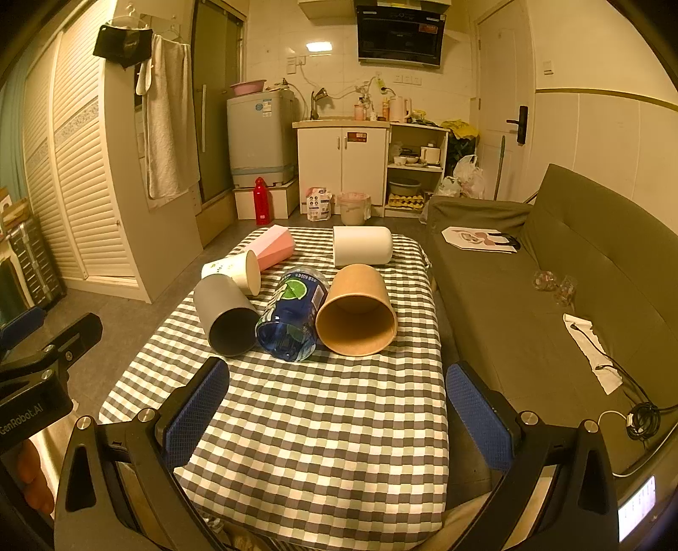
> Distance from camera: which is greater, point (423, 204) or point (489, 153)? Format: JSON
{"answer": "point (423, 204)"}
> Which lies at the greater depth: point (243, 137) or point (518, 183)? Format: JSON
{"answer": "point (243, 137)"}
> Report the point-to-point distance between point (423, 204) and point (465, 302). Give it in feet. Format: JSON
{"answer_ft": 5.1}
